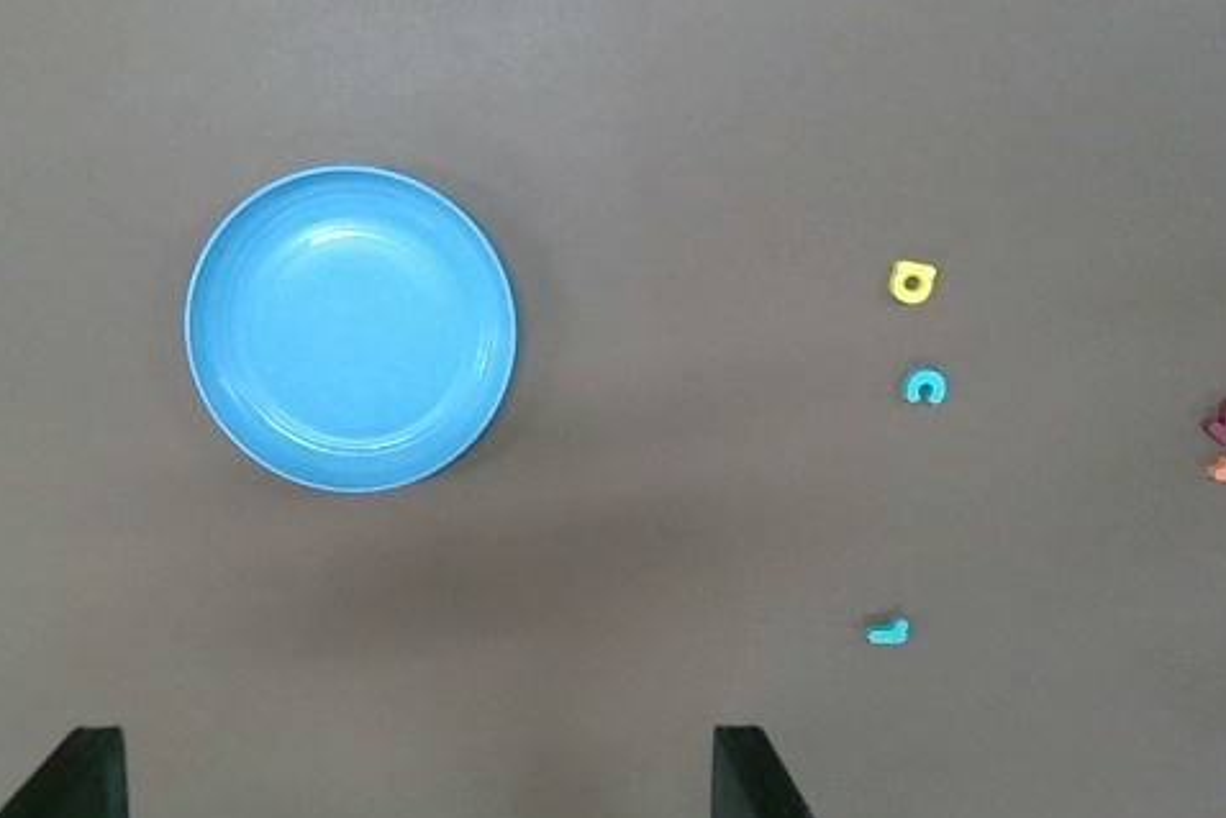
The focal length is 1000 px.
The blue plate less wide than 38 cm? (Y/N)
Y
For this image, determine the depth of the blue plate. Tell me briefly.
61.2 cm.
